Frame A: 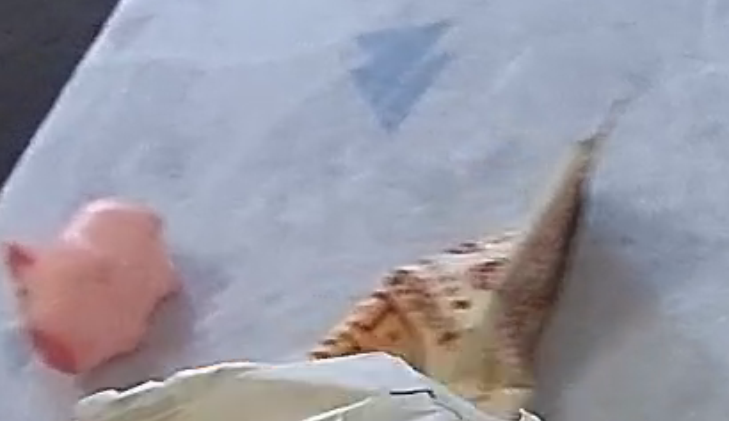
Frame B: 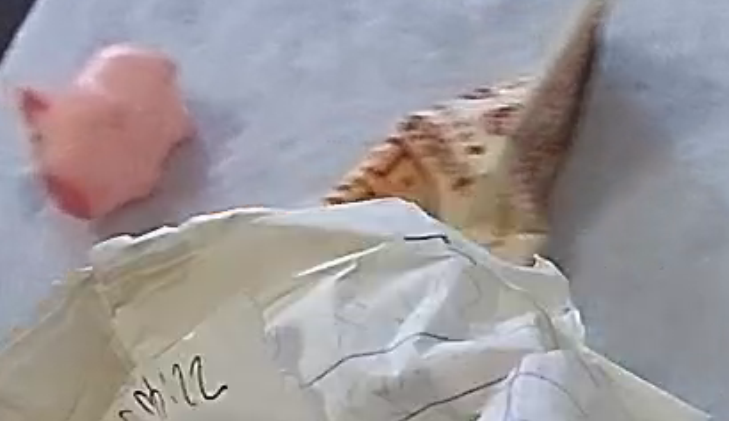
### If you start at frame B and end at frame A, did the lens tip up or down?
up

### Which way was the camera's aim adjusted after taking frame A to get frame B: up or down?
down

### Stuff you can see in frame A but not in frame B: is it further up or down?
up

